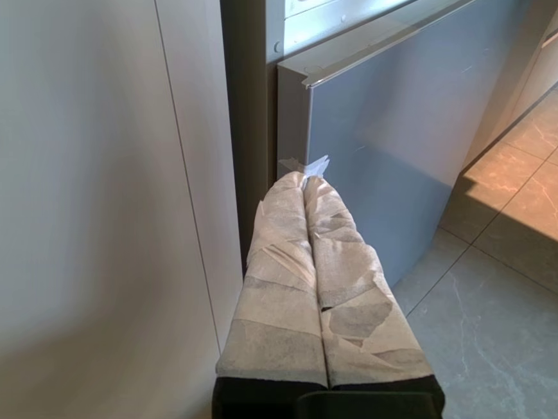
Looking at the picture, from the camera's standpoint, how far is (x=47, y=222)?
0.353 meters

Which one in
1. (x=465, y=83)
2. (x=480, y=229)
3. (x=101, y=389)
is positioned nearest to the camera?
(x=101, y=389)

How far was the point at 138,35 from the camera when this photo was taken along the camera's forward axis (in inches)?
12.84

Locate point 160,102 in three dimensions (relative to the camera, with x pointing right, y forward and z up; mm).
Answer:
(-108, 375, 96)

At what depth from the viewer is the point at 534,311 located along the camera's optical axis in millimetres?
1143

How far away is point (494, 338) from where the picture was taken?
1087 millimetres

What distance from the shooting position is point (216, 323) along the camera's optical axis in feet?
2.234

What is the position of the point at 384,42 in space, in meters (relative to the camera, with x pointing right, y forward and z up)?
(0.117, 0.478, 0.188)

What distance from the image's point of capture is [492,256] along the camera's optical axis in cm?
126.9

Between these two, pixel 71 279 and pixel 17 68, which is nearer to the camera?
pixel 17 68

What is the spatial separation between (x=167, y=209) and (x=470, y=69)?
22.01 inches

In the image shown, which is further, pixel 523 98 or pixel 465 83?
pixel 523 98

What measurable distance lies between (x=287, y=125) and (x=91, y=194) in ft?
0.695

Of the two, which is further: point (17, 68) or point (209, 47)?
point (209, 47)

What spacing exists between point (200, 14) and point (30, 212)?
21.8 cm

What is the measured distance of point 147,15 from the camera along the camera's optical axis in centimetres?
32.2

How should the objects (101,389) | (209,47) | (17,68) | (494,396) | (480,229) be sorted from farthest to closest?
(480,229), (494,396), (101,389), (209,47), (17,68)

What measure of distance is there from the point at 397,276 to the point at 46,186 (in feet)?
3.109

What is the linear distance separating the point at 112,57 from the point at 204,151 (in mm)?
151

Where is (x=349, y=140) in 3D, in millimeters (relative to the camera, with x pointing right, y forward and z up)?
(83, 514, 84)

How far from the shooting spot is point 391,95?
53.8 cm

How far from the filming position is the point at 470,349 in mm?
1063

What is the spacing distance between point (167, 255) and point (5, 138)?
0.784ft
